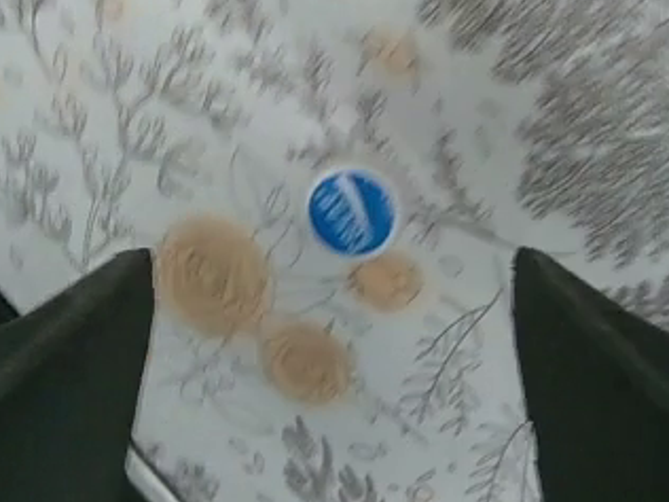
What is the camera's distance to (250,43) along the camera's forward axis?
238mm

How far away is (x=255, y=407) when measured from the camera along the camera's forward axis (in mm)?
280

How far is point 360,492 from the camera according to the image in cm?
28.2

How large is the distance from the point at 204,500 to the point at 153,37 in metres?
0.16

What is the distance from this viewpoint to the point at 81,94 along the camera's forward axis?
0.26 meters

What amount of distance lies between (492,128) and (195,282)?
10.6 cm

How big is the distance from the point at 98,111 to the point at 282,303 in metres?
0.08

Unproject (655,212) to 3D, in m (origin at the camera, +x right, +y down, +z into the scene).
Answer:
(0.089, -0.011, 0.231)

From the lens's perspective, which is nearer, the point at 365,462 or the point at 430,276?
the point at 430,276

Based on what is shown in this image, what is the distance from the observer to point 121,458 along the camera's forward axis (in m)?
0.13

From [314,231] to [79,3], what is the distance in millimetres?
99

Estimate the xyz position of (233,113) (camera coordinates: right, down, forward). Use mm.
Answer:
(-30, -41, 247)

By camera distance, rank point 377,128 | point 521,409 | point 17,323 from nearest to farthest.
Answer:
point 17,323 < point 377,128 < point 521,409

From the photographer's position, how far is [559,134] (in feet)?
0.75

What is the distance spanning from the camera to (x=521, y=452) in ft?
0.87

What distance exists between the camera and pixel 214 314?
271mm

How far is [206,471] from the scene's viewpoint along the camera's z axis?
0.29m

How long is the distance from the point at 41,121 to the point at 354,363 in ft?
0.41

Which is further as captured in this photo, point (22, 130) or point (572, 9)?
point (22, 130)

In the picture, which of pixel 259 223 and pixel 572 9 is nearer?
pixel 572 9

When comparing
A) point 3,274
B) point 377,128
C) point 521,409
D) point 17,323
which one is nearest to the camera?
point 17,323

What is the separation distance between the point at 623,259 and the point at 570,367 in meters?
0.14

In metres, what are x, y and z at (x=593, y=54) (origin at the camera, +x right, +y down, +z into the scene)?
(0.070, -0.053, 0.220)
